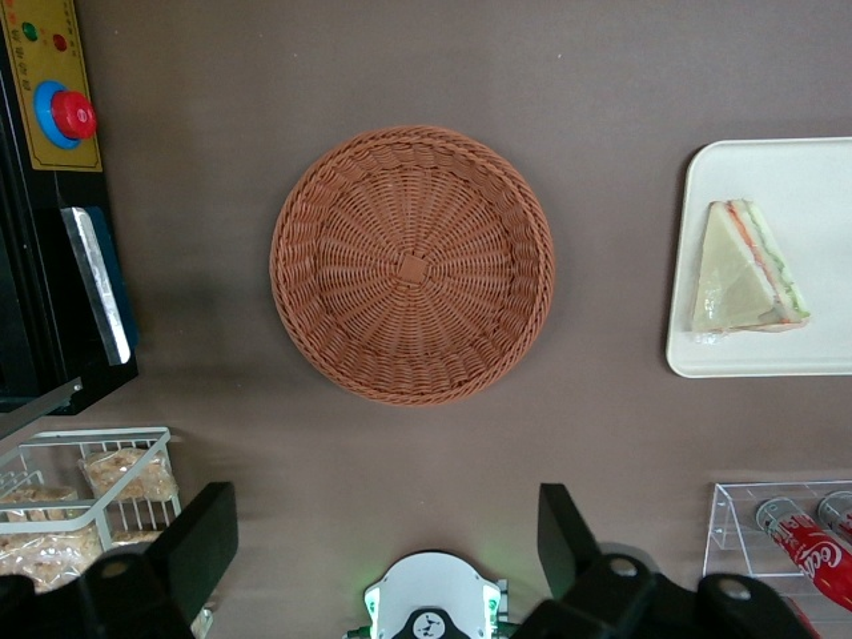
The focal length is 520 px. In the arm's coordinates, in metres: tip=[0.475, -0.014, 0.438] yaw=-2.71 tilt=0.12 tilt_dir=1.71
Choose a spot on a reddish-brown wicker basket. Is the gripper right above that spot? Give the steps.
Reddish-brown wicker basket: at (413, 258)
Spot straight below the gripper: (429, 268)
Gap right in the image ≈ -0.017 m
Gap up in the image ≈ 0.011 m
Image right, in the arm's axes = (cos(yaw), sin(yaw)) = (cos(-2.71), sin(-2.71)) = (-0.908, -0.418)
Image up, in the arm's axes = (-sin(yaw), cos(yaw)) = (0.418, -0.908)
Move = gap right × image right + gap up × image up = -0.017 × (-0.908, -0.418) + 0.011 × (0.418, -0.908) = (0.020, -0.003) m
New position = tip + move = (0.475, -0.014) + (0.020, -0.003) = (0.495, -0.017) m
Distance to move = √(0.020² + (-0.003)²) = 0.02022 m
Lined up (within 0.02 m)? 0.02022 ≥ 0.02, so no
